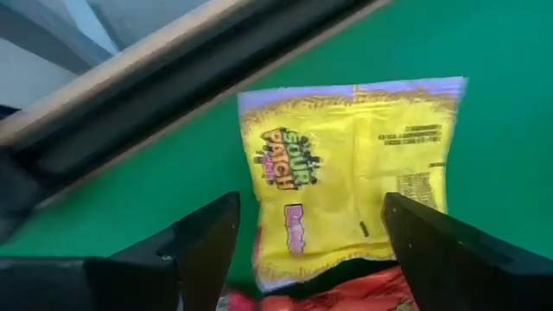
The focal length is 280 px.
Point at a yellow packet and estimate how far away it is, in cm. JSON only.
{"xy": [346, 173], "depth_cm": 10.6}
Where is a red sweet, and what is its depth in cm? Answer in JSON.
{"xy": [346, 293], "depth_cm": 11.1}
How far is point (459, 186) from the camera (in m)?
0.123
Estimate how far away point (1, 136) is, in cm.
10.7
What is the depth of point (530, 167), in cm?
12.3
